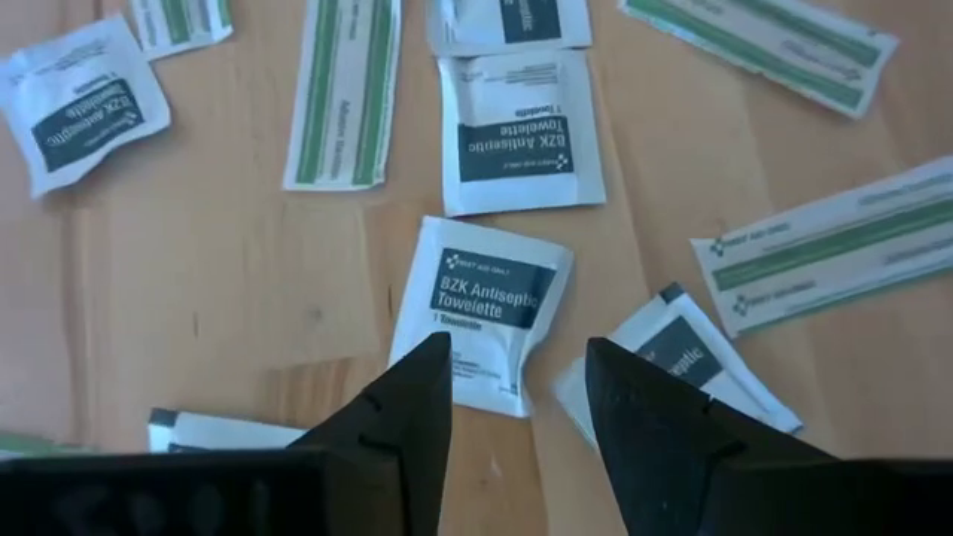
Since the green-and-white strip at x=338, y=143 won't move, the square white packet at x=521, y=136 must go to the left in the image to meet it.
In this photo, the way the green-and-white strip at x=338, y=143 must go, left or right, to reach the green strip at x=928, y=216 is right.
